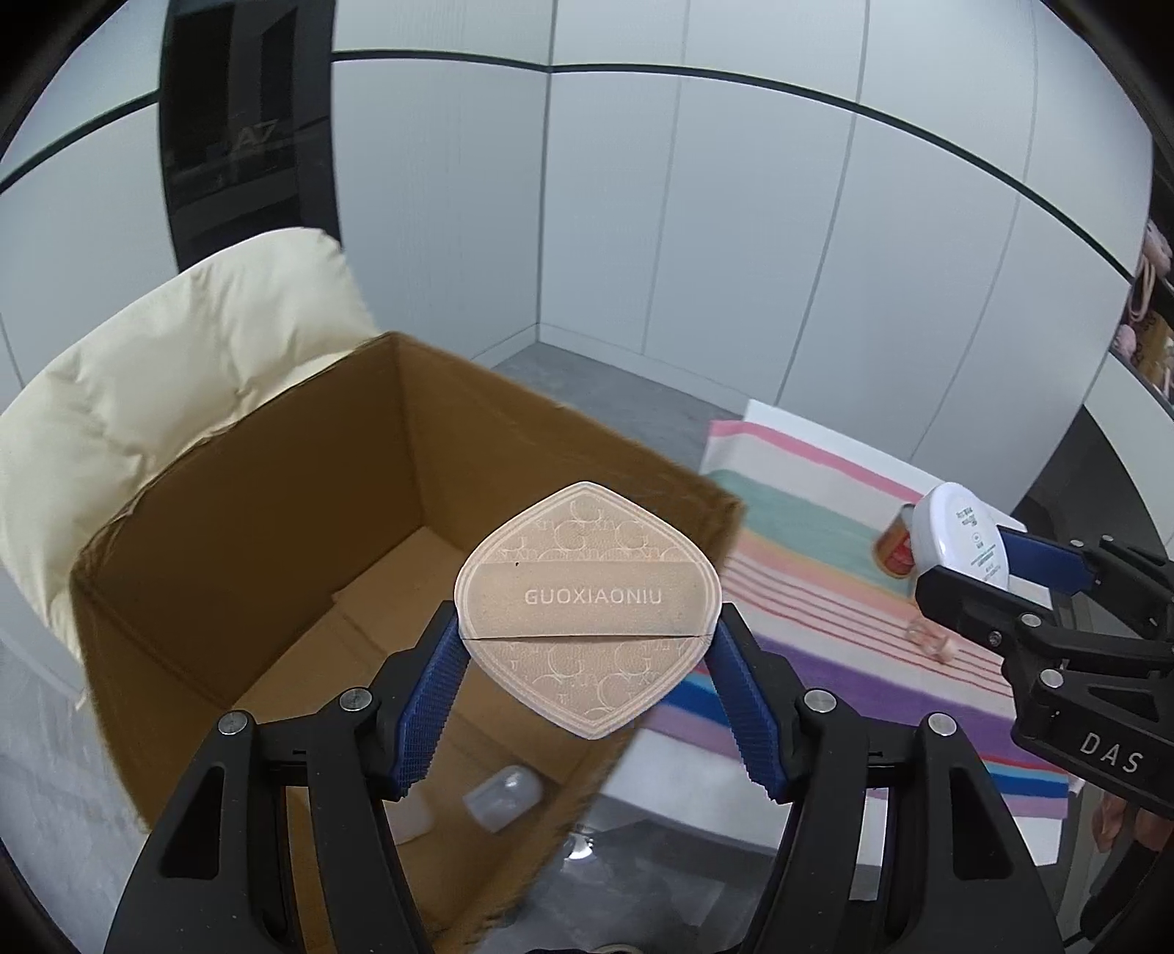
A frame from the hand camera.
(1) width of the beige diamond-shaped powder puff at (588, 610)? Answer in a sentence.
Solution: The real width of the beige diamond-shaped powder puff at (588, 610) is roughly 2.5 in.
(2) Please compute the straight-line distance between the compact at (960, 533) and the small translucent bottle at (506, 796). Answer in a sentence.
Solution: A string stretched from the compact at (960, 533) to the small translucent bottle at (506, 796) would measure 12.4 in.
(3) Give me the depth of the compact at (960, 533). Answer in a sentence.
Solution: The compact at (960, 533) appears at a camera distance of 4.8 in.
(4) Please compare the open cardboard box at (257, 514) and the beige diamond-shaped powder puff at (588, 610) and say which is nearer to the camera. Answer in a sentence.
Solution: Between the open cardboard box at (257, 514) and the beige diamond-shaped powder puff at (588, 610), the one closer to the camera is the beige diamond-shaped powder puff.
